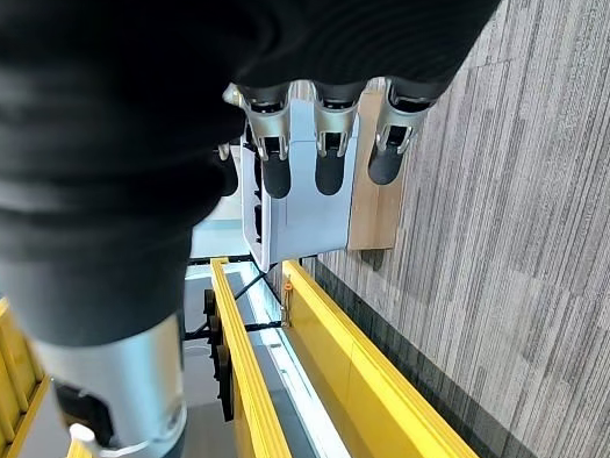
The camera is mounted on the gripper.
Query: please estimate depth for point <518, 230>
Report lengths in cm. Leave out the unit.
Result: 70.6
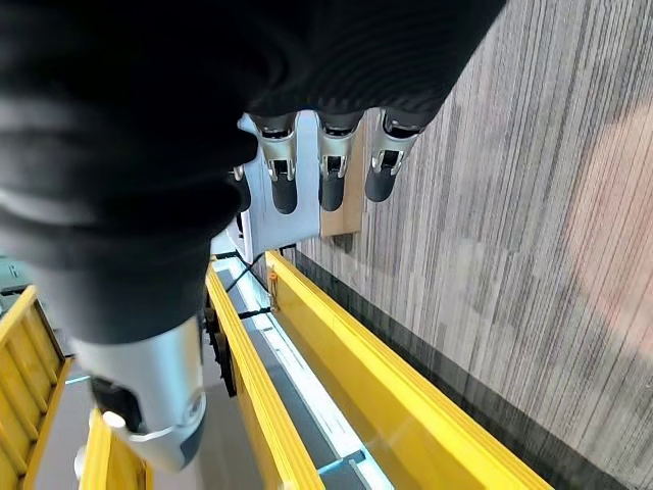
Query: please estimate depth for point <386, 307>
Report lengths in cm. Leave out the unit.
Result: 108.4
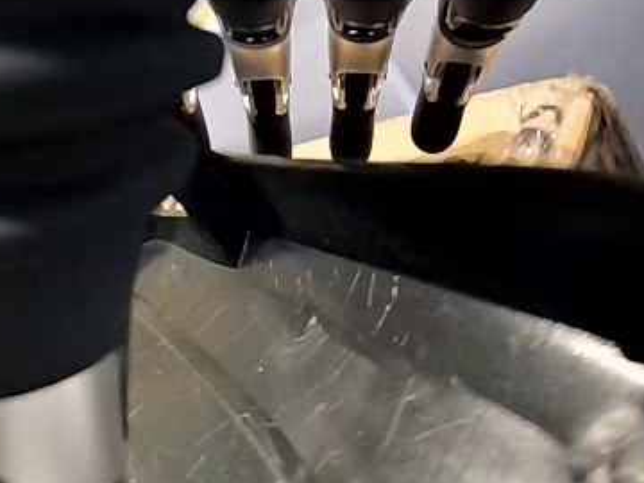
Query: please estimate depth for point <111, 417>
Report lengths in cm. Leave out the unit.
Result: 7.6
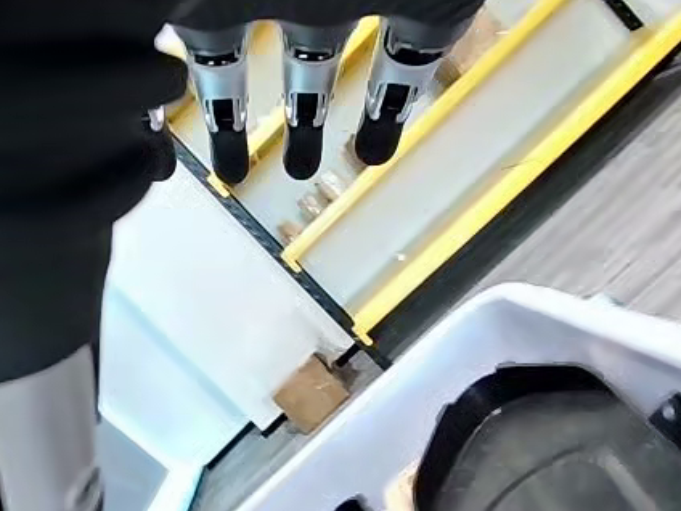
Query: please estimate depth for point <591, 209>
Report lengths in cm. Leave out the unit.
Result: 130.5
